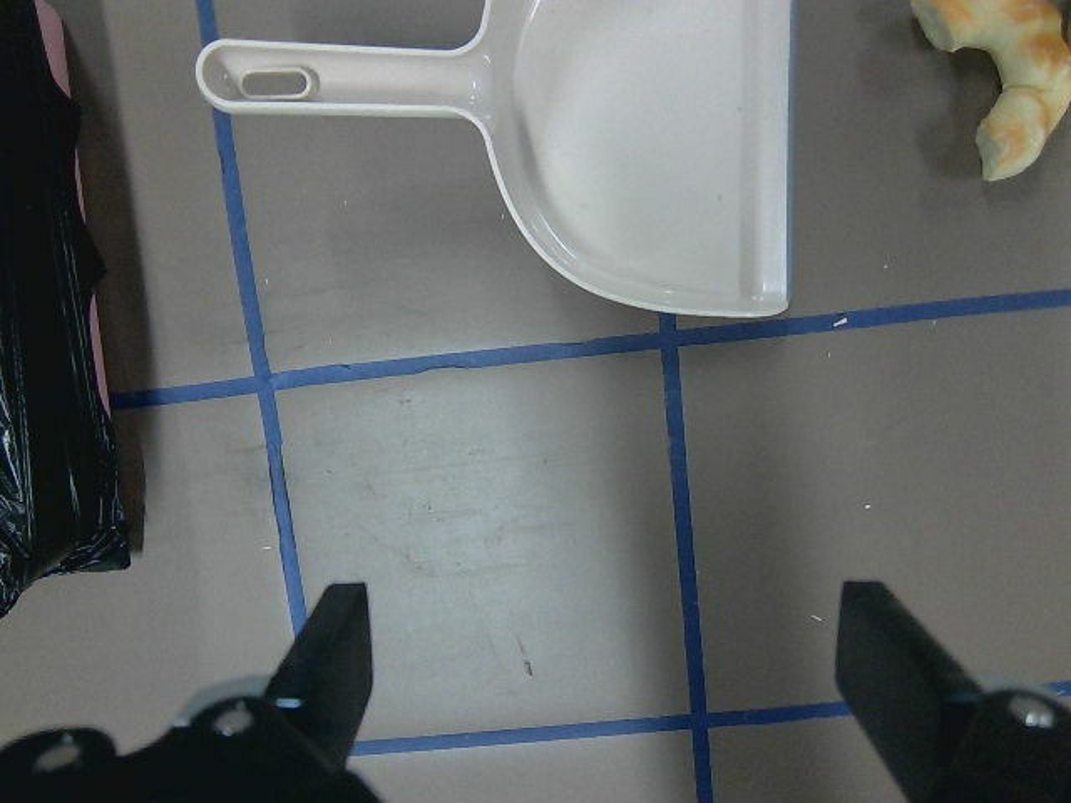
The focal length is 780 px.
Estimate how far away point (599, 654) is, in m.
0.479
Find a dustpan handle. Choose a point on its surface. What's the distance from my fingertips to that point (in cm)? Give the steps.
Where the fingertips would meet: at (605, 589), depth ≈ 15.9 cm
Dustpan handle: at (243, 76), depth ≈ 35.4 cm
Ahead = object depth - fingertip depth = 35.4 - 15.9 = 19.5 cm
Right of the fingertips ≈ -15.0 cm
Down from the fingertips ≈ -18.5 cm
Distance = √(ahead² + right² + down²) = √(19.5² + (-15.0)² + (-18.5)²) = 30.8 cm
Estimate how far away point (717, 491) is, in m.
0.462
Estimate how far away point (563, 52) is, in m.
0.426
